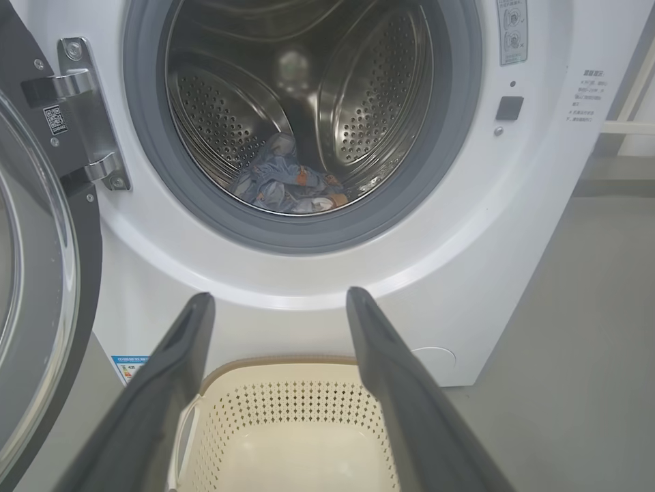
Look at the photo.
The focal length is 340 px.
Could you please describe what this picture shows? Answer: A gripper with two dark fingers faces an open white front-loading washing machine with some patterned fabric inside, and a cream basket sits on the floor in front of it.
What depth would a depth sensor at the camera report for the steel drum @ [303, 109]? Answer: 61.3 centimetres
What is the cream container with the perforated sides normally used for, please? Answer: Holding or carrying laundry
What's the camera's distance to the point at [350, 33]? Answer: 53.3 centimetres
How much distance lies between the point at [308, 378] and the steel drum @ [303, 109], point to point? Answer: 46.2 centimetres
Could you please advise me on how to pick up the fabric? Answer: Pinch a loose fold of it gently and lift it slowly so that it doesn't snag.
